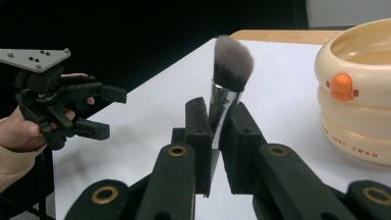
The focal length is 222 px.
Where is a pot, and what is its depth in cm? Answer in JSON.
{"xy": [364, 132], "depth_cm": 18.1}
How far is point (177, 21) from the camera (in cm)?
127.1
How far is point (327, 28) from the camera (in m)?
1.644
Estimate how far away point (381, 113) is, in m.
0.163
